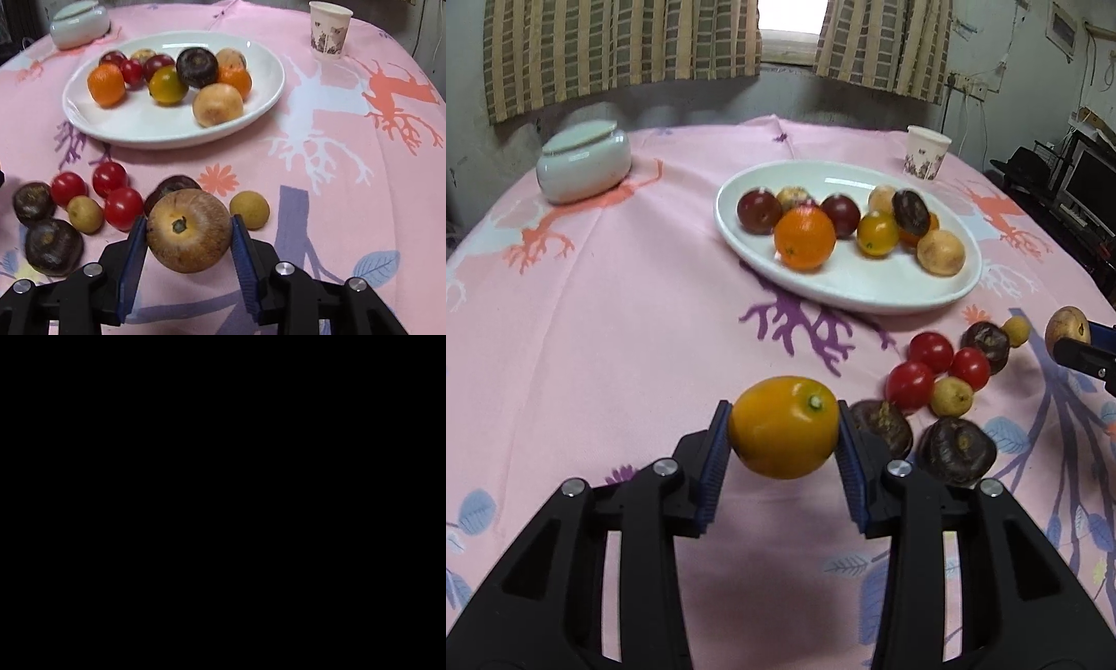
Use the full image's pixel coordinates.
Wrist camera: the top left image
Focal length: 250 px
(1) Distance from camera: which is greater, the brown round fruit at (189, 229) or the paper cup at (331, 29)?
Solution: The paper cup.
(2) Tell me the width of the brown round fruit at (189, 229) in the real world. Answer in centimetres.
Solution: I'd put it at 3.6cm.
